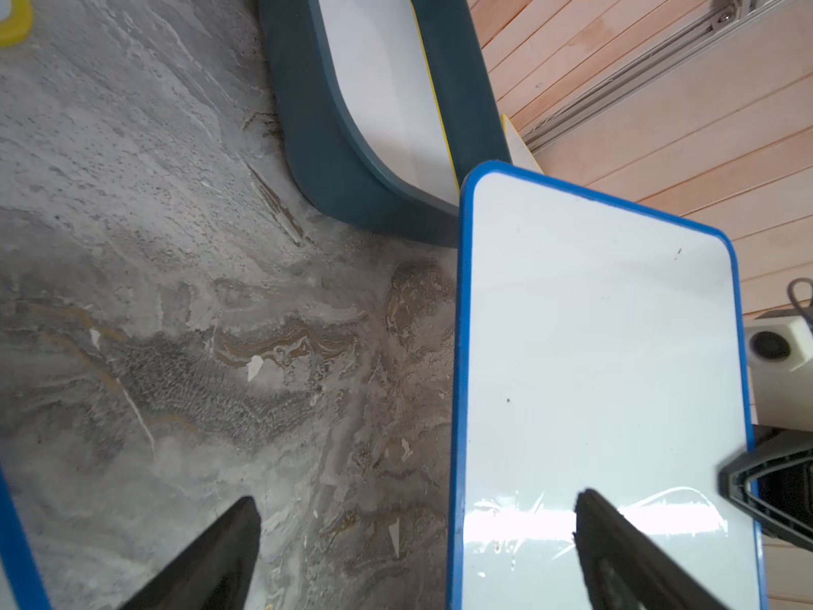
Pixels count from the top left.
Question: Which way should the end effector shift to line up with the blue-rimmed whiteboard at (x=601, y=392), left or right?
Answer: right

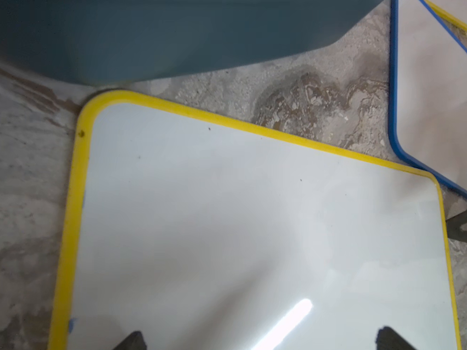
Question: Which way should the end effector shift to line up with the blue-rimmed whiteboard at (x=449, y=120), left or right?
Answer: right

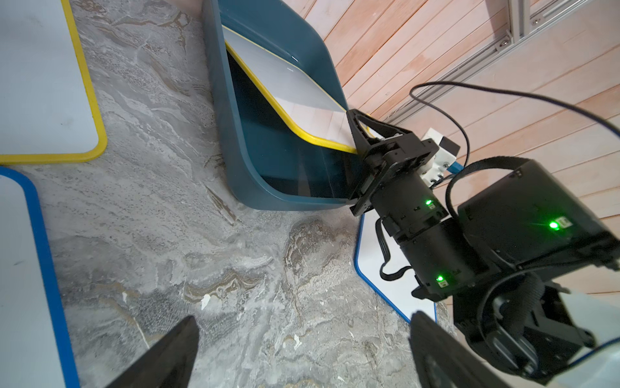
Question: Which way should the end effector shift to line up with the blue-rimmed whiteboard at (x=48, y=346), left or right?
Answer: left

